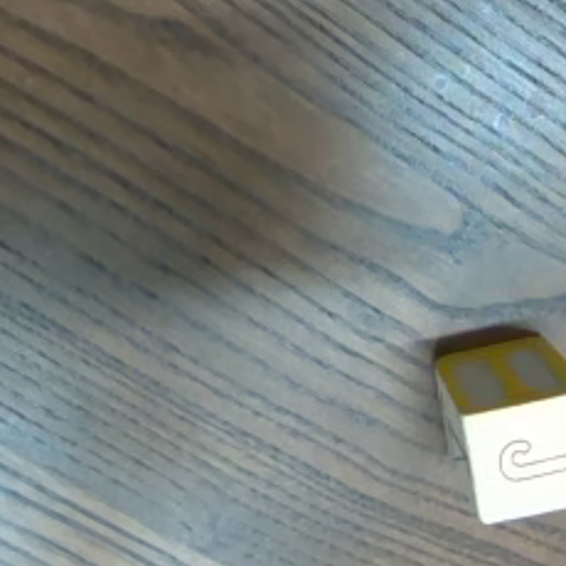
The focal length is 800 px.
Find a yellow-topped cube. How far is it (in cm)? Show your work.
Position in the image: (518, 422)
Endpoints: (501, 331), (538, 515)
Apparent size = √((538 - 501)² + (515 - 331)²) = 188 px
Physical size ≈ 4.6 cm
Distance from the camera = focal length × physical size / apparent size = 800 × 4.6 / 188 = 19.6 cm
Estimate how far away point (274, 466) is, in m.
0.218
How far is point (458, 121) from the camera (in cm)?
19.2
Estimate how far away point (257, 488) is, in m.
0.219
